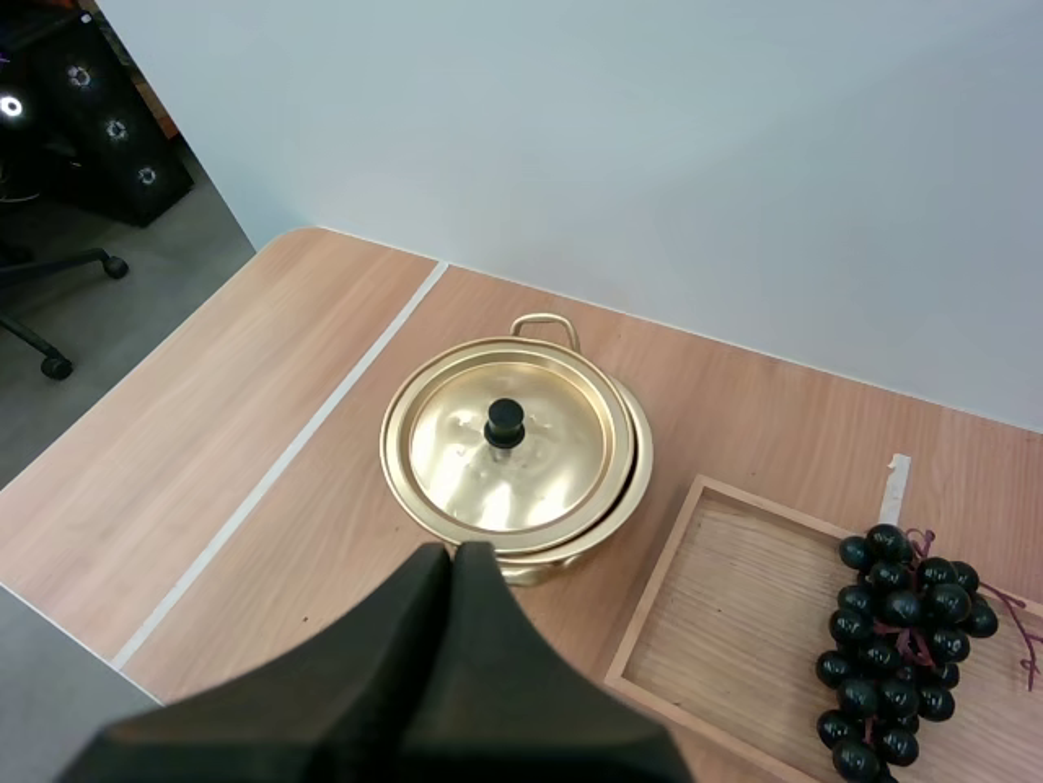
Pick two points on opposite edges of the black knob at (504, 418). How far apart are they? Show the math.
Physical size: about 3.2 cm
Opposite edges: (504, 398), (504, 447)
Apparent size = 447 - 398 = 49 px
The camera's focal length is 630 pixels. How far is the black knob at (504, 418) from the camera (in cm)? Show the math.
Distance from the camera = focal length * physical size / apparent size = 630 * 3.2 / 49 = 41.1 cm
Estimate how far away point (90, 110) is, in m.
1.788
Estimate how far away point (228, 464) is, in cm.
53.7
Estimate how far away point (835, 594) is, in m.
0.404
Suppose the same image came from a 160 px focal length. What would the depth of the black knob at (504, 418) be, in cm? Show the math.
Distance from the camera = focal length * physical size / apparent size = 160 * 3.2 / 49 = 10.4 cm
